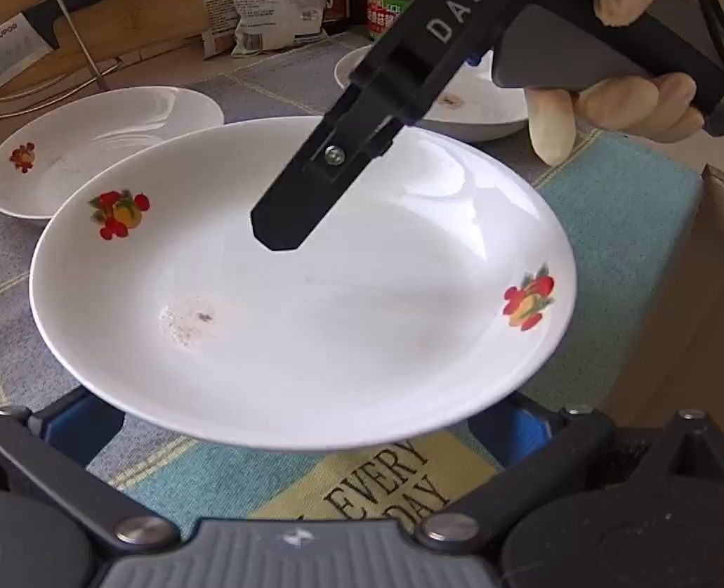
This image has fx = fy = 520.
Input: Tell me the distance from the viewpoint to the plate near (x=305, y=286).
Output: Estimated at 178mm.
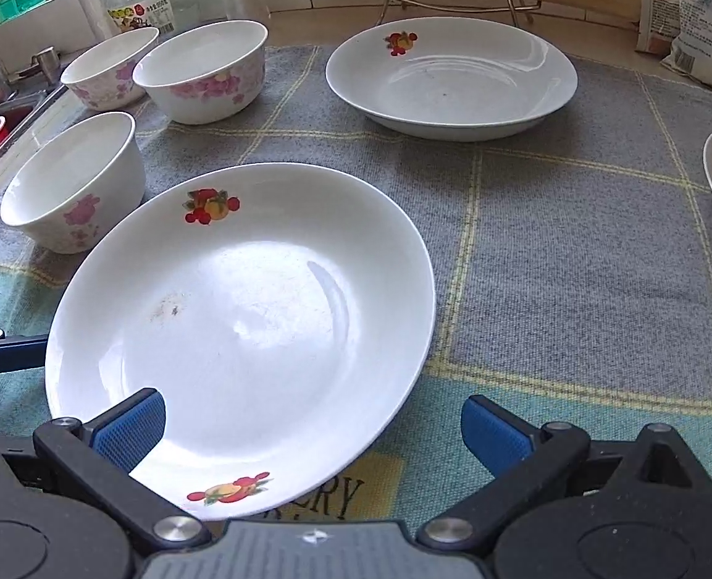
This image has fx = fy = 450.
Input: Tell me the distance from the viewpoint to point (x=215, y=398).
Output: Estimated at 193mm.
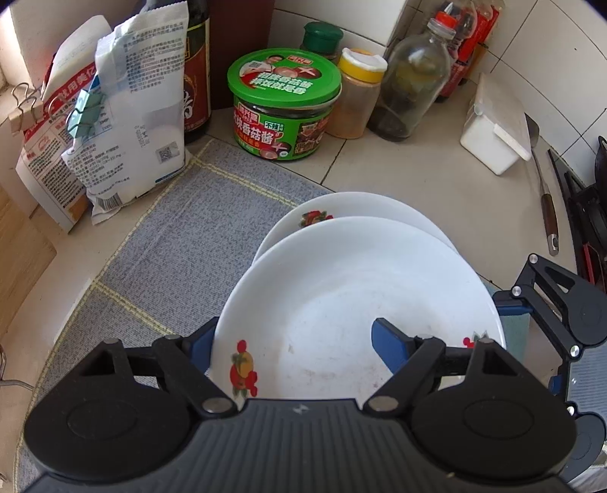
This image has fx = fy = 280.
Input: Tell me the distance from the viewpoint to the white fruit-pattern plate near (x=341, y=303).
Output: Estimated at 159mm.
